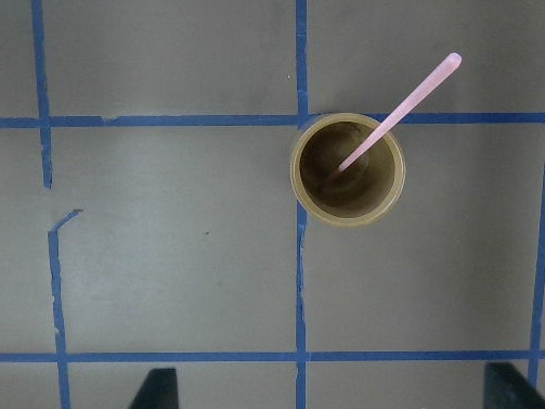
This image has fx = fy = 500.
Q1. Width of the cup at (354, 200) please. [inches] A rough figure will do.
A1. Maybe 3 inches.

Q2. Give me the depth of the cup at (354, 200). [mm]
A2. Looks like 435 millimeters.

